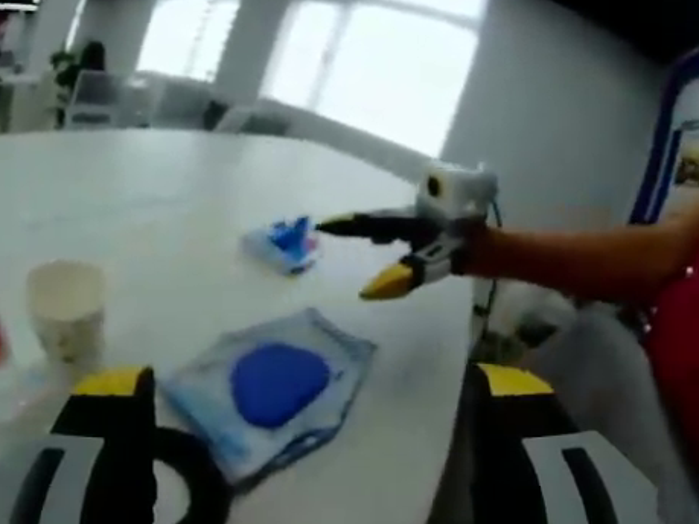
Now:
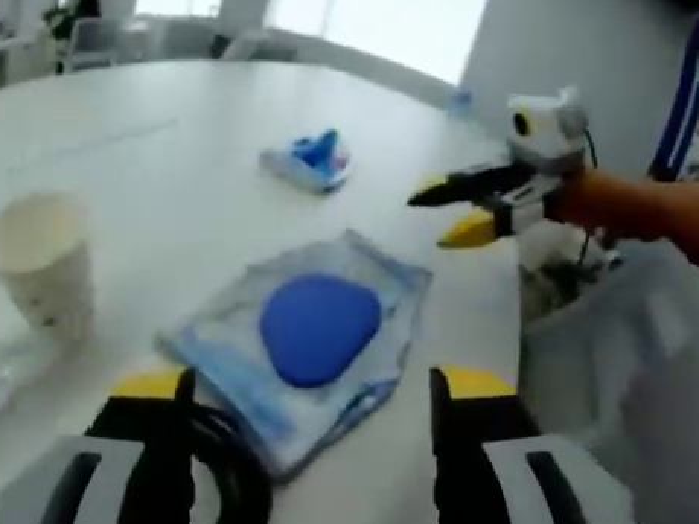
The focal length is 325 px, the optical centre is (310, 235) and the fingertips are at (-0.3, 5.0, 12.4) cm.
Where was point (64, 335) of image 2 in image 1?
[79, 371]
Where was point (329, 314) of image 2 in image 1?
[285, 374]
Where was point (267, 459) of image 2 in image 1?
[228, 473]
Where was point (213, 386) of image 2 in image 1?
[192, 419]
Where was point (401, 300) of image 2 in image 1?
[347, 367]
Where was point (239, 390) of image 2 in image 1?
[211, 424]
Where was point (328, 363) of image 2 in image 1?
[281, 410]
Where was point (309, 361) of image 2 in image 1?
[266, 408]
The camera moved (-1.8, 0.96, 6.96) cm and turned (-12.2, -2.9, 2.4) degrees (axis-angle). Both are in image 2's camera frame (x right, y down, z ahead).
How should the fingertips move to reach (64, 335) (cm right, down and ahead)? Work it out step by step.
In image 1: (79, 371)
Lens distortion: too large to triangulate
Depth by eye ≈ 14.4 cm
Right of the camera ≈ -14.6 cm
Down from the camera ≈ 6.0 cm
Offset = (right, down, depth) − fingertips = (-14.6, 6.0, 14.4) − (-0.3, 5.0, 12.4) = (-14.3, 1.0, 2.0) cm
If I closed now, would that point be between the fingertips? no
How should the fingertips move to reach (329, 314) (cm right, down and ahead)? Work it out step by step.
In image 1: (285, 374)
Lens distortion: too large to triangulate
Depth by eye ≈ 23.2 cm
Right of the camera ≈ 1.4 cm
Down from the camera ≈ 5.8 cm
Offset = (right, down, depth) − fingertips = (1.4, 5.8, 23.2) − (-0.3, 5.0, 12.4) = (1.7, 0.8, 10.8) cm
If I closed now, would that point be between the fingertips? no
